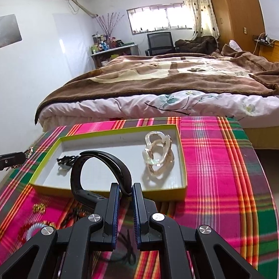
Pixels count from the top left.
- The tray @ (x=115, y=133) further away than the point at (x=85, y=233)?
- yes
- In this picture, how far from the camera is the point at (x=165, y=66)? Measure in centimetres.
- about 111.0 cm
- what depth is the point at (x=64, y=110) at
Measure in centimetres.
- about 73.7 cm
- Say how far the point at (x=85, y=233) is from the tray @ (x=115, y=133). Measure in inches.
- about 10.8 in
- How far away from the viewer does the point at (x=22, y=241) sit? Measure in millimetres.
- about 154 mm
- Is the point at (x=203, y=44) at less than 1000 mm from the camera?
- no
